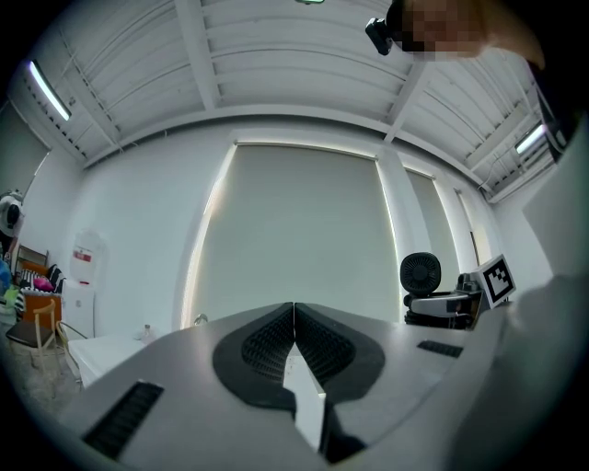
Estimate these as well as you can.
point column 377, row 246 distance from viewpoint ... 107.3 centimeters
point column 364, row 300 distance from viewpoint ... 91.4 centimeters
point column 267, row 223 distance from viewpoint ... 105.5 centimeters
point column 275, row 144 distance from viewpoint ... 135.9 centimeters
point column 401, row 199 distance from viewpoint ... 110.0 centimeters
